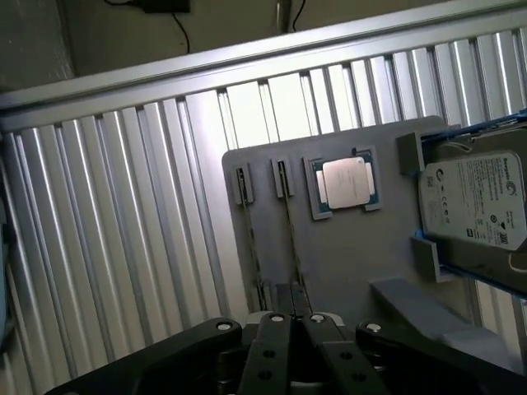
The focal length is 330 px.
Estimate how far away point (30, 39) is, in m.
0.92
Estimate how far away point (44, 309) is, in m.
0.31
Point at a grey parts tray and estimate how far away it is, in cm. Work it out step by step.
Position in the image: (352, 247)
Edge pixels: (236, 241), (418, 220)
Apparent size = sqrt((418 - 236)^2 + (241 - 220)^2) = 183 px
Physical size ≈ 17.1 cm
Distance from the camera = focal length * physical size / apparent size = 330 * 17.1 / 183 = 30.8 cm
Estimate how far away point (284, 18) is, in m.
1.10
